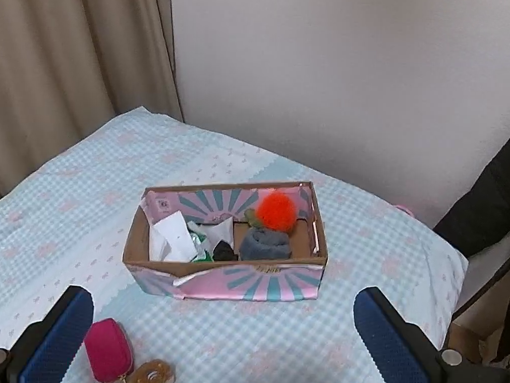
Q1. At which pixel can you see the pink-and-teal cardboard box, and how far away, in inches? Not visible? Then just say "absent".
A1. (301,281), 18.4 in

Q2. What is the distance between the camera and the orange pompom? Not visible? Then just say "absent".
A2. About 20.7 in

Q3. Where in the image can you see the magenta pouch? Not visible? Then just say "absent".
A3. (107,350)

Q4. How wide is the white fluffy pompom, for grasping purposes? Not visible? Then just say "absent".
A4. absent

